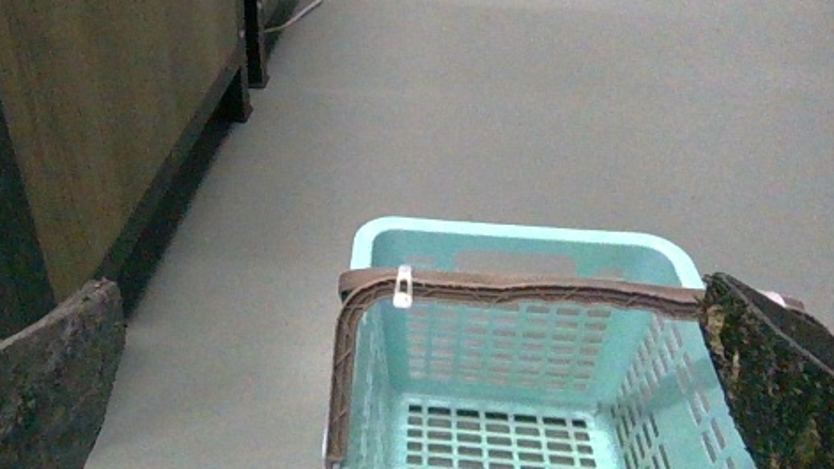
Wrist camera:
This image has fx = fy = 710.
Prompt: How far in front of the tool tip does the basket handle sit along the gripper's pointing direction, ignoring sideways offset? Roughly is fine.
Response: 25 cm ahead.

